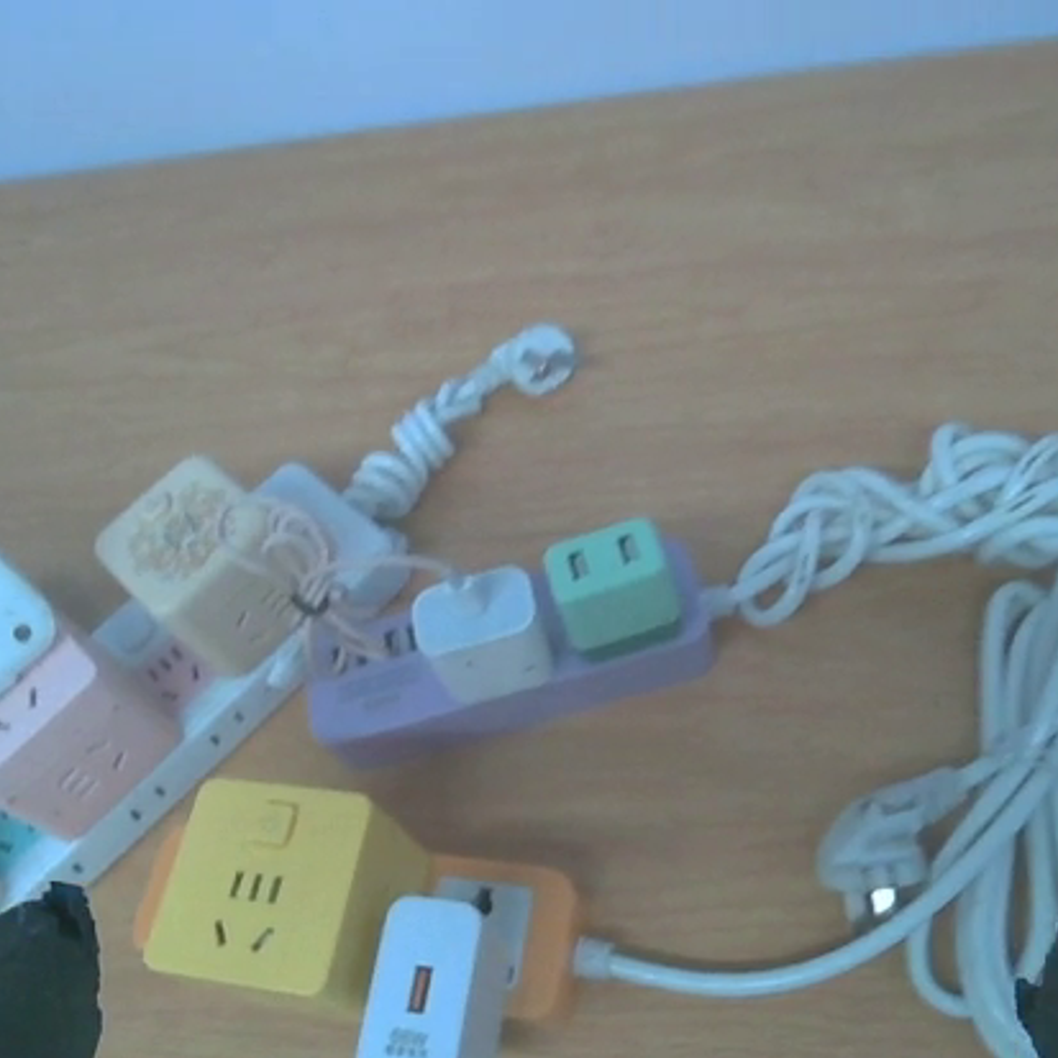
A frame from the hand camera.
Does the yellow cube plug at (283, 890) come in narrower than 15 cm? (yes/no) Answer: yes
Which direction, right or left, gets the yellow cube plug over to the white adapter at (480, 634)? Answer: right
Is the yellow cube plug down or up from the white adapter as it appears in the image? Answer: down
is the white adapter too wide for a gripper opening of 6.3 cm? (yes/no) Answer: no
